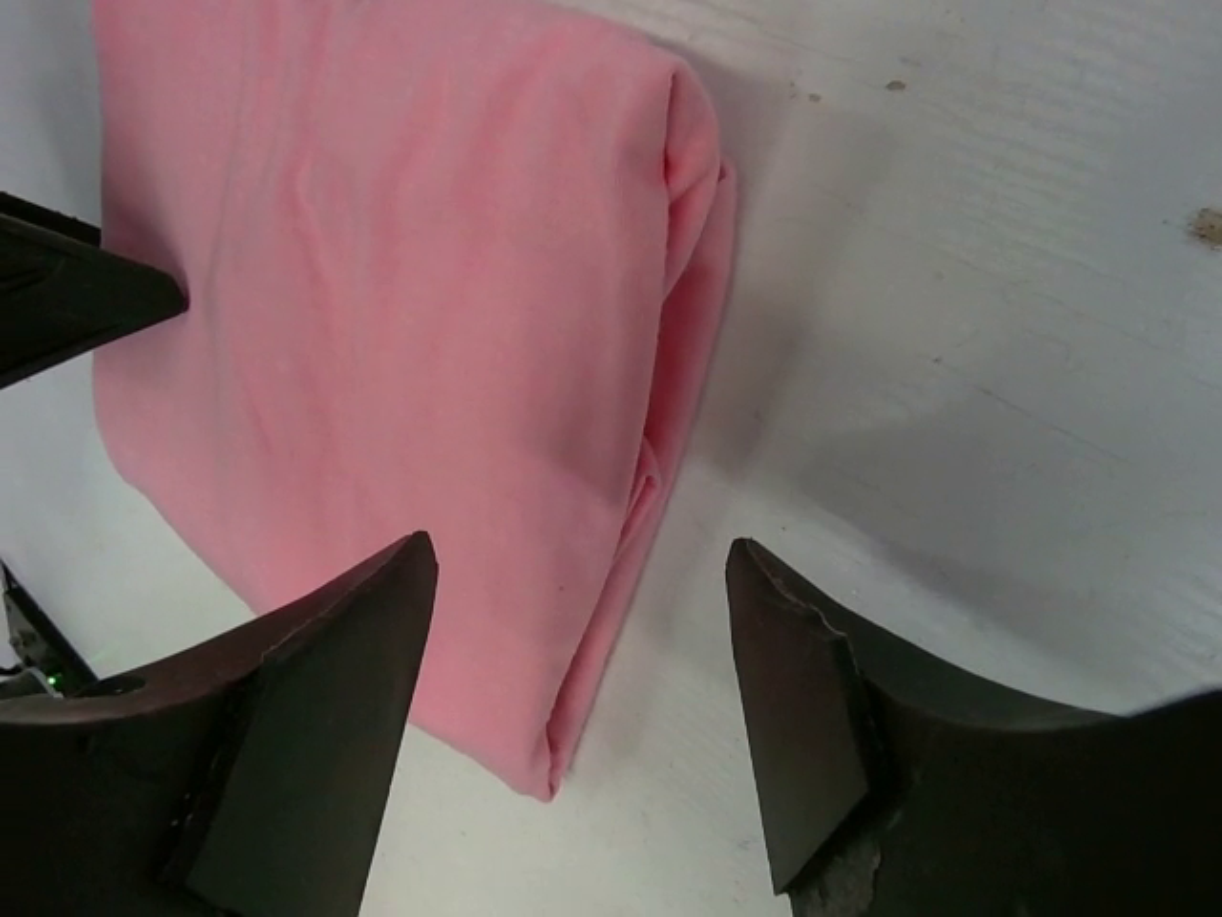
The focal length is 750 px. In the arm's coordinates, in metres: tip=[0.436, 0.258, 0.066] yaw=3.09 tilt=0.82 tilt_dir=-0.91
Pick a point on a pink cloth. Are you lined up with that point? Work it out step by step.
Pink cloth: pixel (440, 218)
Where the gripper would land, going straight down: (688, 495)
Gap right in the image ~ -0.050 m
Gap up in the image ~ 0.063 m
Image right, in the arm's axes = (cos(yaw), sin(yaw)) = (cos(3.09), sin(3.09)) = (-0.999, 0.052)
Image up, in the arm's axes = (-sin(yaw), cos(yaw)) = (-0.052, -0.999)
Move = gap right * image right + gap up * image up = -0.050 * (-0.999, 0.052) + 0.063 * (-0.052, -0.999) = (0.047, -0.066) m
Target = tip + move = (0.436, 0.258) + (0.047, -0.066) = (0.483, 0.192) m
Length of the move = sqrt(0.047**2 + (-0.066)**2) = 0.081 m
Lined up (within 0.02 m)? 0.081 >= 0.02, so no
